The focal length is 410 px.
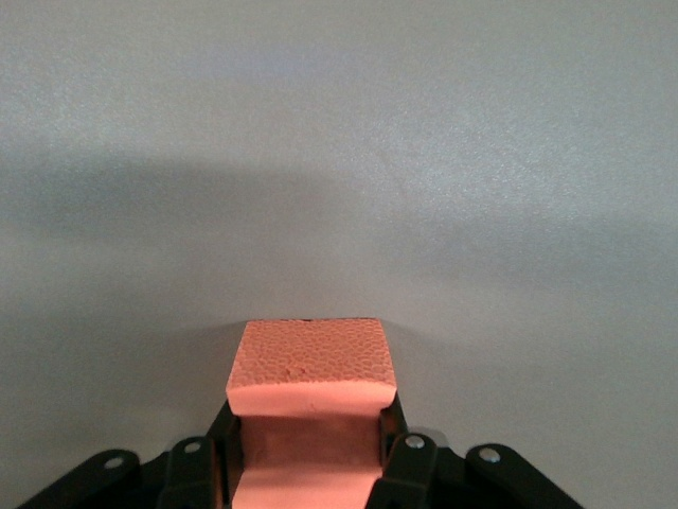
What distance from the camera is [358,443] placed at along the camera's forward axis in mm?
132

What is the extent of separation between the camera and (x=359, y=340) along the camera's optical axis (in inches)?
6.35

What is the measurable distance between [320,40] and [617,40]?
12.7cm

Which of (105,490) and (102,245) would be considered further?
(102,245)

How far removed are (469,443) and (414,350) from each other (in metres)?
0.059

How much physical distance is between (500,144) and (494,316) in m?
0.079

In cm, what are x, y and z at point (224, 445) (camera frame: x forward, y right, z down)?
(12.1, -3.5, 5.6)

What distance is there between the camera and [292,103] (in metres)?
0.169

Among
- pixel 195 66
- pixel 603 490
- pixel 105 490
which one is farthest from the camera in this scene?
pixel 603 490

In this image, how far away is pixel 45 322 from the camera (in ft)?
0.582

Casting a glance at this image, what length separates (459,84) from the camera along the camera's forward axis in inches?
6.77

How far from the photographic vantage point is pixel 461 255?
186 millimetres

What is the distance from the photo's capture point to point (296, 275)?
0.182m

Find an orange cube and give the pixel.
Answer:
[309,371]

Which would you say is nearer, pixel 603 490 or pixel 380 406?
pixel 380 406

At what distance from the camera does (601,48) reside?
174 mm

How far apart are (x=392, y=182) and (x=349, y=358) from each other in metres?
0.078

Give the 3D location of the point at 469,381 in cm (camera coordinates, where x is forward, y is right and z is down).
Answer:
(19.9, 6.2, 6.1)
